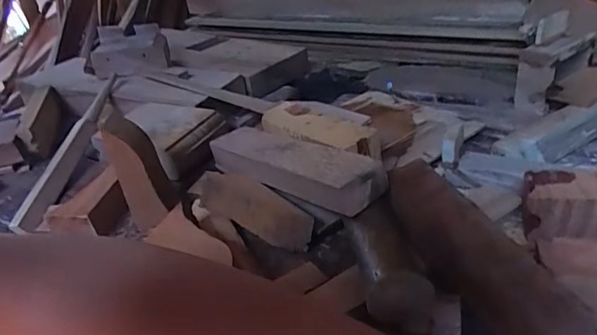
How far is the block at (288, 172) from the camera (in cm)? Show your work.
Endpoints: (210, 145), (386, 189)
Real span ≈ 14.5 cm
Apparent span = √((386 - 210)² + (189 - 145)²) = 181 px
Focal length ≈ 470 px
Depth = focal length · real span / apparent span = 470 · 14.5 / 181 = 37.7 cm
